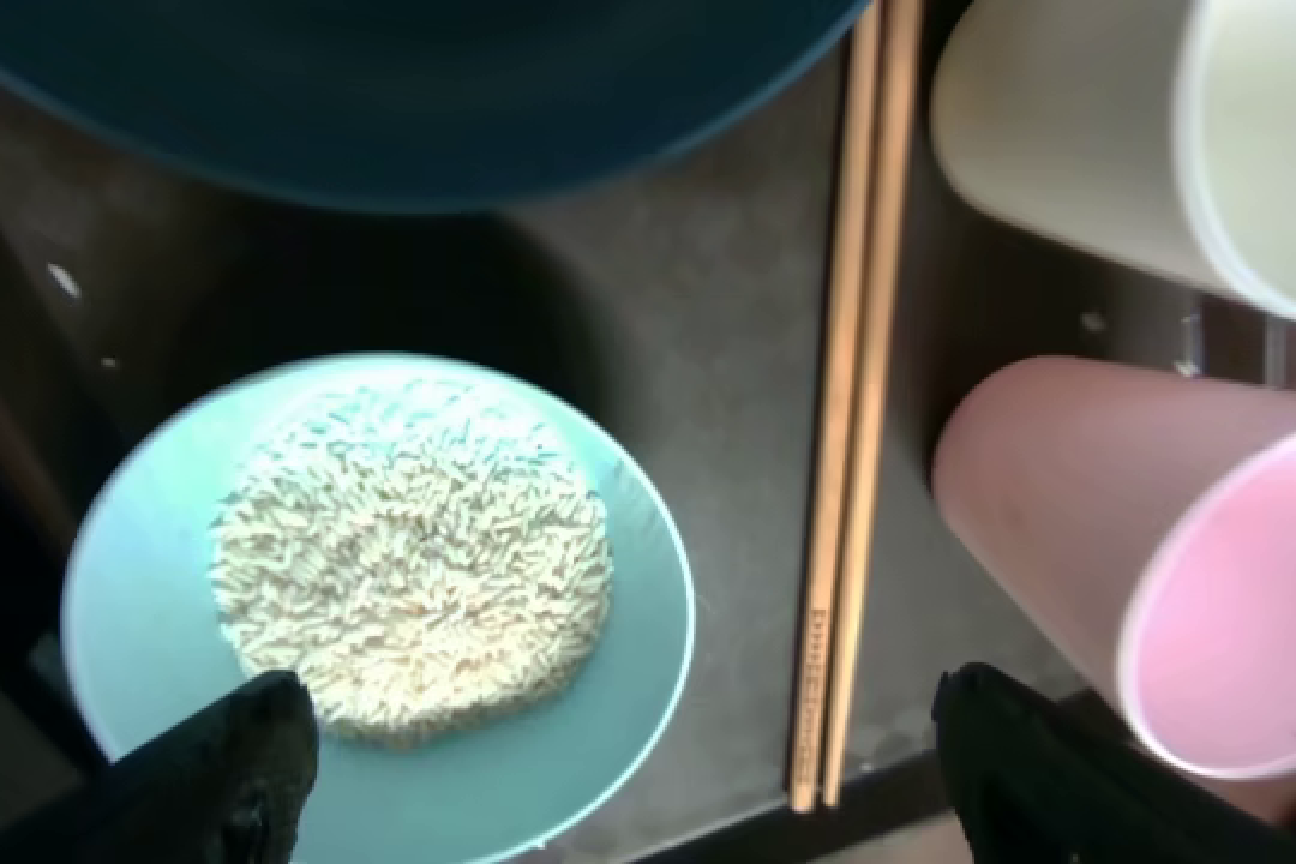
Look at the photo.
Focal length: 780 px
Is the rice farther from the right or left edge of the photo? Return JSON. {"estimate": "right"}
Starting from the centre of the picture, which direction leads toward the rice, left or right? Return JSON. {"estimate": "left"}
